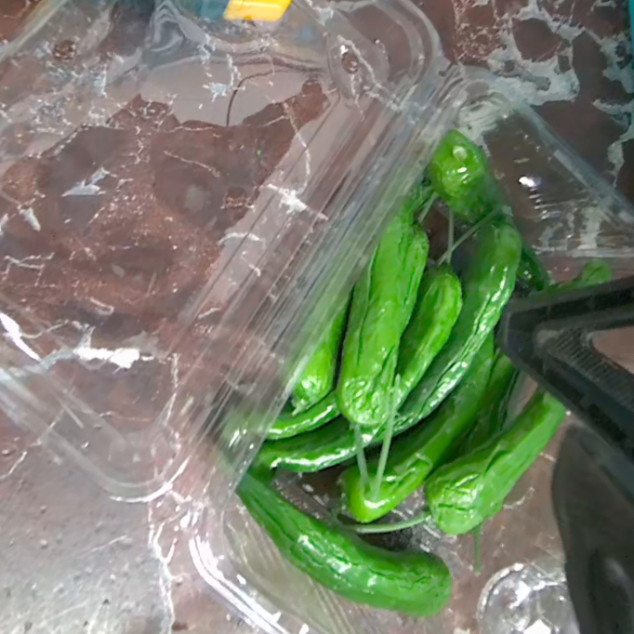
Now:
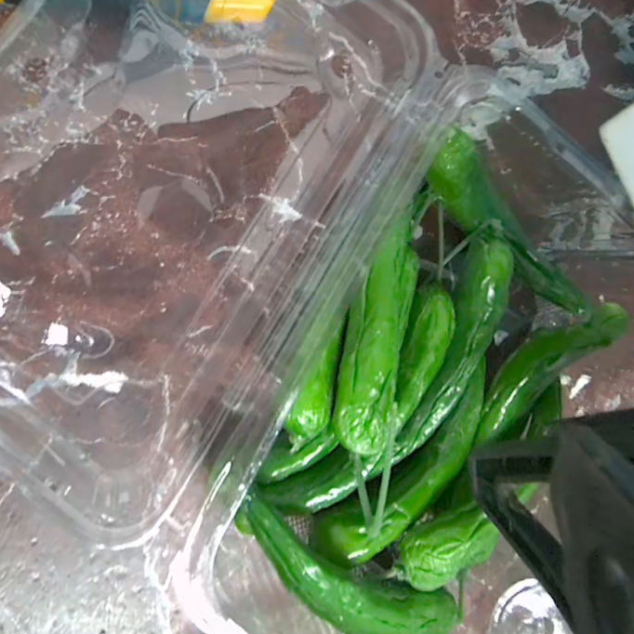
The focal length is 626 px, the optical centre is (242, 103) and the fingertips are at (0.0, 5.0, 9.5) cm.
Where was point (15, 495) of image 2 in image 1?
[29, 458]
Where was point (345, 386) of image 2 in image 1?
[349, 359]
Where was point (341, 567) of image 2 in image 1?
[341, 525]
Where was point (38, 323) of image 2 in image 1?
[55, 296]
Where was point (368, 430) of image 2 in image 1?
[370, 402]
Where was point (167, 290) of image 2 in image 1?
[179, 271]
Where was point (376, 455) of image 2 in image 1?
[376, 425]
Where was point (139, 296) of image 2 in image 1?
[152, 276]
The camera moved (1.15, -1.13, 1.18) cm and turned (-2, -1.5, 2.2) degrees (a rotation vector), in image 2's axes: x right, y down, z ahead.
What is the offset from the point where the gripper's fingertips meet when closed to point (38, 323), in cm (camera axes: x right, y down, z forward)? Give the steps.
Same point in image 1: (55, 296)
Lens distortion: small
Without the rotation = (55, 296) rotated by (2, 1.5, -2.2) degrees = (81, 278)
Shift in y = 278 − 323 = -45 px
Pixels from centre = 278 − 103 = 175 px
Depth = (focal length × move down − pixels from centre × move ahead) / shift = (626 × (-1.13) − 175 × 1.18) / (-45) = (-707.38 − 206.5) / (-45) = -913.88 / (-45) = 20.3 cm
Right of the camera ≈ -6.6 cm
Down from the camera ≈ 6.7 cm
From the fingertips = (right, down, depth) − fingertips = (-6.6, 6.7, 20.3) − (0.0, 5.0, 9.5) = (-6.6, 1.7, 10.8) cm
If I closed now, would that point be between the fingertips? no
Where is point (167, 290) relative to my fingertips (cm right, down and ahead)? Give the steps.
Same point in image 1: (179, 271)
Lens distortion: small
Without the rotation = (179, 271) rotated by (2, 1.5, -2.2) degrees = (202, 249)
Shift in y = 249 − 290 = -41 px
Pixels from centre = 249 − 103 = 146 px
Depth = (focal length × move down − pixels from centre × move ahead) / shift = (626 × (-1.13) − 146 × 1.18) / (-41) = (-707.38 − 172.28) / (-41) = -879.66 / (-41) = 21.5 cm
Right of the camera ≈ -2.6 cm
Down from the camera ≈ 6.0 cm
From the fingertips = (right, down, depth) − fingertips = (-2.6, 6.0, 21.5) − (0.0, 5.0, 9.5) = (-2.6, 1.0, 12.0) cm
If I closed now, would that point be between the fingertips? no
